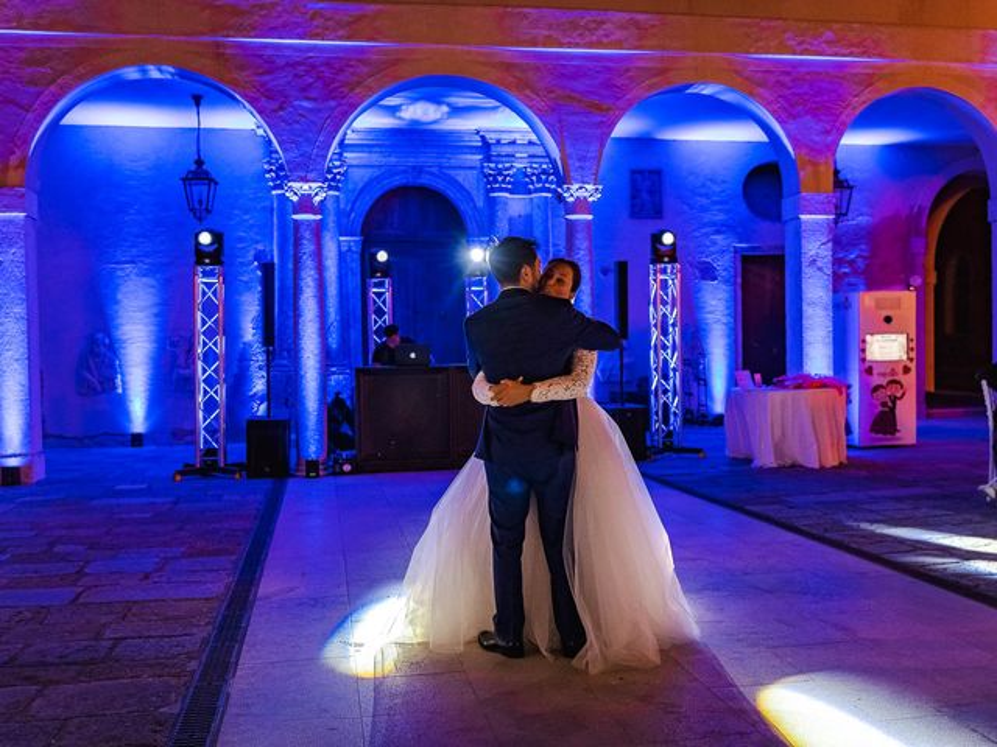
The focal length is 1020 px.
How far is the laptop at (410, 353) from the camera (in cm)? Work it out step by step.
Endpoints: (395, 353), (430, 353)
True size ≈ 35.7 cm
Size in the image = 430 - 395 = 35 px
Depth = focal length * true size / size in the image = 1020 * 35.7 / 35 = 1040.4 cm
